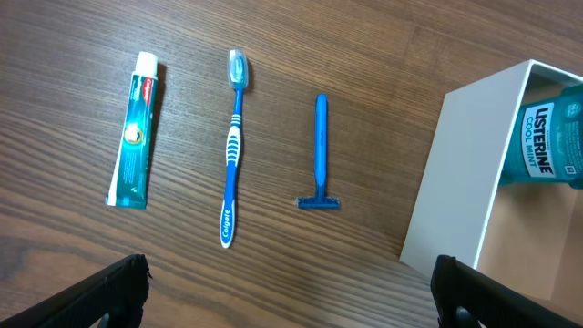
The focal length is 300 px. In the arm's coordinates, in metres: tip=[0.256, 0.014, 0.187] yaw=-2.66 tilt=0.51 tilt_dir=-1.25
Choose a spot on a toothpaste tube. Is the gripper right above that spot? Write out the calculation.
Toothpaste tube: pixel (128, 188)
Spot straight below the gripper: (271, 207)
Gap right in the picture ≈ -0.134 m
Gap up in the picture ≈ 0.018 m
Picture right, in the arm's axes = (cos(yaw), sin(yaw)) = (cos(-2.66), sin(-2.66)) = (-0.886, -0.463)
Picture up, in the arm's axes = (-sin(yaw), cos(yaw)) = (0.463, -0.886)
Move = gap right × picture right + gap up × picture up = -0.134 × (-0.886, -0.463) + 0.018 × (0.463, -0.886) = (0.127, 0.046) m
Goal = tip + move = (0.256, 0.014) + (0.127, 0.046) = (0.383, 0.060) m
Length of the move = √(0.127² + 0.046²) = 0.135 m
Lined up (within 0.02 m)? 0.135 ≥ 0.02, so no
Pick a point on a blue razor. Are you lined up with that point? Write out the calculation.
Blue razor: pixel (321, 201)
Spot straight below the gripper: (271, 207)
Gap right in the picture ≈ 0.048 m
Gap up in the picture ≈ 0.007 m
Picture right, in the arm's axes = (cos(yaw), sin(yaw)) = (cos(-2.66), sin(-2.66)) = (-0.886, -0.463)
Picture up, in the arm's axes = (-sin(yaw), cos(yaw)) = (0.463, -0.886)
Move = gap right × picture right + gap up × picture up = 0.048 × (-0.886, -0.463) + 0.007 × (0.463, -0.886) = (-0.039, -0.028) m
Goal = tip + move = (0.256, 0.014) + (-0.039, -0.028) = (0.217, -0.014) m
Length of the move = √((-0.039)² + (-0.028)²) = 0.048 m
Lined up (within 0.02 m)? 0.048 ≥ 0.02, so no
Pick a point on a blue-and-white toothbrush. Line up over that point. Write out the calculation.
Blue-and-white toothbrush: pixel (238, 71)
Spot straight below the gripper: (271, 207)
Gap right in the picture ≈ -0.034 m
Gap up in the picture ≈ 0.129 m
Picture right, in the arm's axes = (cos(yaw), sin(yaw)) = (cos(-2.66), sin(-2.66)) = (-0.886, -0.463)
Picture up, in the arm's axes = (-sin(yaw), cos(yaw)) = (0.463, -0.886)
Move = gap right × picture right + gap up × picture up = -0.034 × (-0.886, -0.463) + 0.129 × (0.463, -0.886) = (0.090, -0.099) m
Goal = tip + move = (0.256, 0.014) + (0.090, -0.099) = (0.346, -0.085) m
Length of the move = √(0.090² + (-0.099)²) = 0.134 m
Lined up already (within 0.02 m)? 0.134 ≥ 0.02, so no
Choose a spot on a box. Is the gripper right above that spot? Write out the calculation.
Box: pixel (508, 228)
Spot straight below the gripper: (271, 207)
Gap right in the picture ≈ 0.259 m
Gap up in the picture ≈ -0.021 m
Picture right, in the arm's axes = (cos(yaw), sin(yaw)) = (cos(-2.66), sin(-2.66)) = (-0.886, -0.463)
Picture up, in the arm's axes = (-sin(yaw), cos(yaw)) = (0.463, -0.886)
Move = gap right × picture right + gap up × picture up = 0.259 × (-0.886, -0.463) + (-0.021) × (0.463, -0.886) = (-0.239, -0.101) m
Goal = tip + move = (0.256, 0.014) + (-0.239, -0.101) = (0.017, -0.087) m
Length of the move = √((-0.239)² + (-0.101)²) = 0.259 m
Lined up (within 0.02 m)? 0.259 ≥ 0.02, so no
